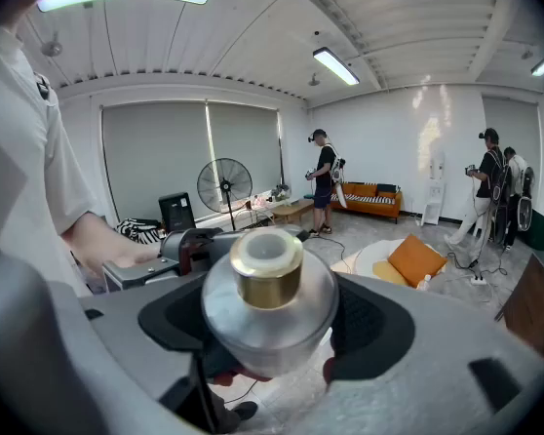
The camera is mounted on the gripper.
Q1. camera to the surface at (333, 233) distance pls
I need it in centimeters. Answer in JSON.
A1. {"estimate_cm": 269.2}

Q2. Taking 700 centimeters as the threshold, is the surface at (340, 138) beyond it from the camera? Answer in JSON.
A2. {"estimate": false}

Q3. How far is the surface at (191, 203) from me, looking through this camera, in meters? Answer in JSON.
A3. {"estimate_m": 2.531}

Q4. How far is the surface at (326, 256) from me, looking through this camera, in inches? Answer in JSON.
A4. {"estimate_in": 83.6}

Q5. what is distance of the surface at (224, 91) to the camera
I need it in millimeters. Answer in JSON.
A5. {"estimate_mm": 2154}

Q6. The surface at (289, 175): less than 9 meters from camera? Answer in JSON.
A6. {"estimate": true}

